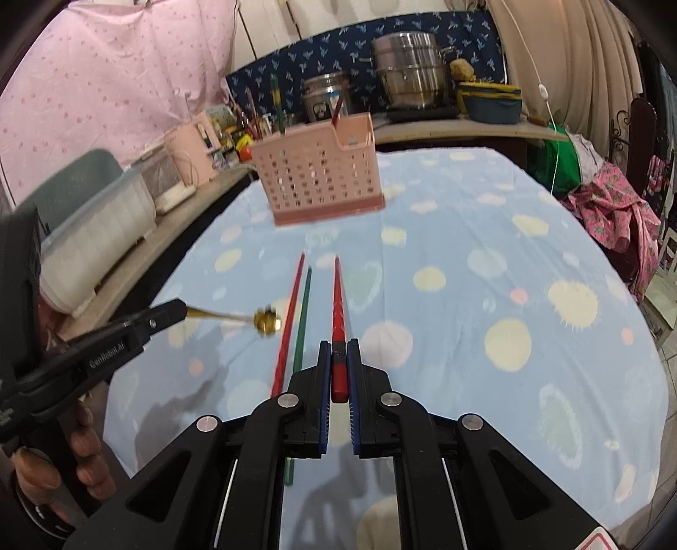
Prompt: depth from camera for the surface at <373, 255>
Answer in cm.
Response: about 30.8 centimeters

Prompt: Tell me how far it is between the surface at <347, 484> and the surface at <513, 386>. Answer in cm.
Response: about 13.8 centimeters

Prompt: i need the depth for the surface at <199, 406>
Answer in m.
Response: about 0.207 meters

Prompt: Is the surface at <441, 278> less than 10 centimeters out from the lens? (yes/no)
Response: no

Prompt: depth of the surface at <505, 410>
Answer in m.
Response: about 0.144 meters

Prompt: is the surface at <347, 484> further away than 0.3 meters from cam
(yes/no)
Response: no

